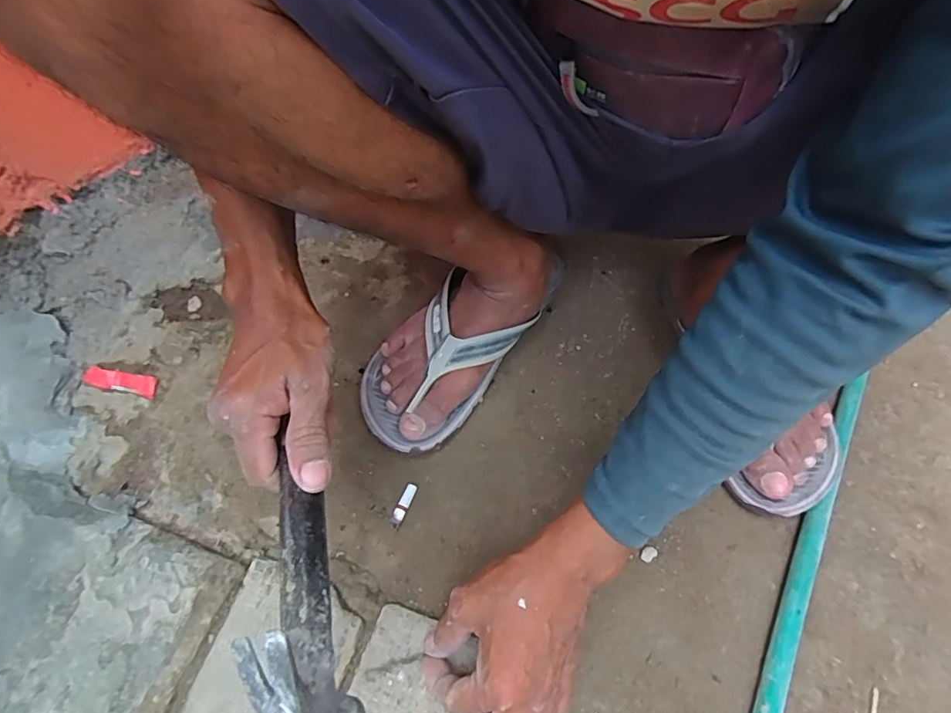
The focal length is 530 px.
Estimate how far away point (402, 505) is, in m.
0.45
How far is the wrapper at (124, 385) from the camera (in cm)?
51.8
